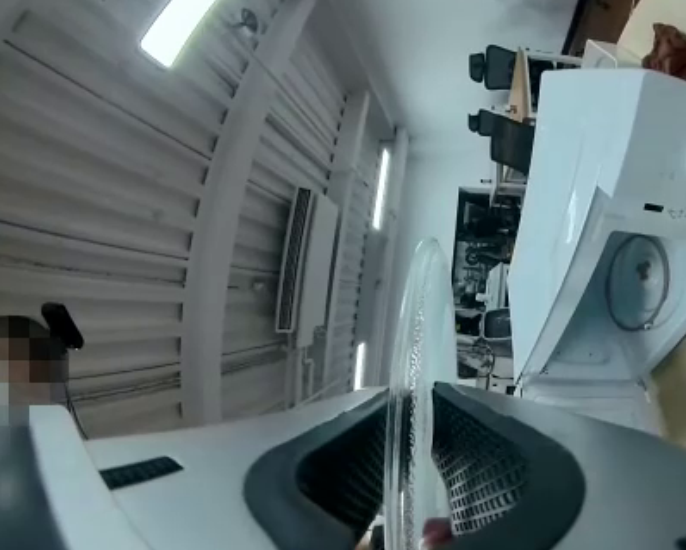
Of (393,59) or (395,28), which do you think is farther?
(393,59)

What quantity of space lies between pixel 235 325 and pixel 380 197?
2.483m

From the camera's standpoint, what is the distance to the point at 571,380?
0.298 m

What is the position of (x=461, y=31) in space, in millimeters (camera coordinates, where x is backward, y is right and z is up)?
(-1892, 1065, 2606)

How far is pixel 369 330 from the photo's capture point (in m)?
4.028

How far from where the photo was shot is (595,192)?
139 millimetres

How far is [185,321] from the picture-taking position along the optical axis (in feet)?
6.146

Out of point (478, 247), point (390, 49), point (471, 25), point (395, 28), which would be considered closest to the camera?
point (471, 25)

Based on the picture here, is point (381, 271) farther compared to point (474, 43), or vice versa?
point (381, 271)

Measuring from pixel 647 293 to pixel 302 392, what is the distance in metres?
3.130

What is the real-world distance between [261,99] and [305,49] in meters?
1.290

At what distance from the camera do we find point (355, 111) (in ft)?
10.849

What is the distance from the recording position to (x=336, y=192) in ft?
10.940

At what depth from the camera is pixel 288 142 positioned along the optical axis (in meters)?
2.620

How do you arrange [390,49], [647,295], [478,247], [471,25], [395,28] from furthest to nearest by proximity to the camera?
[478,247], [390,49], [395,28], [471,25], [647,295]

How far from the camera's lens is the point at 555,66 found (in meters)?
1.335

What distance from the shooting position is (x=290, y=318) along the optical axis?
101.30 inches

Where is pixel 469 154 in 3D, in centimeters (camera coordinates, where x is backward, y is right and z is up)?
(-348.5, 191.9, 193.8)

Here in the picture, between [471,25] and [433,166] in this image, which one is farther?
[433,166]

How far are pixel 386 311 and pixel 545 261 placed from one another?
3763mm

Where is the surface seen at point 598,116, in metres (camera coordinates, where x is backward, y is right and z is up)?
(-0.120, 0.199, 0.133)

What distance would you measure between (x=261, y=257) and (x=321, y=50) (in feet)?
8.462

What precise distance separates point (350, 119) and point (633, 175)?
3.853 meters
